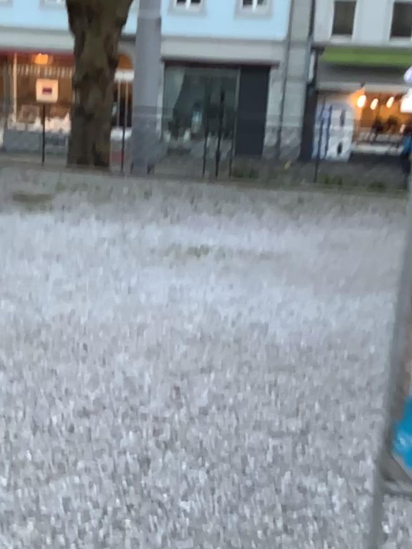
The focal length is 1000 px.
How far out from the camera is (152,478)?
12.9ft

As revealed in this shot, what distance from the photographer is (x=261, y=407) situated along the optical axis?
490 centimetres

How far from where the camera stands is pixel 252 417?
4759 millimetres

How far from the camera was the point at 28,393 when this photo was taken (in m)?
4.92

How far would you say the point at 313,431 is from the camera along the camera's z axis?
4599 millimetres
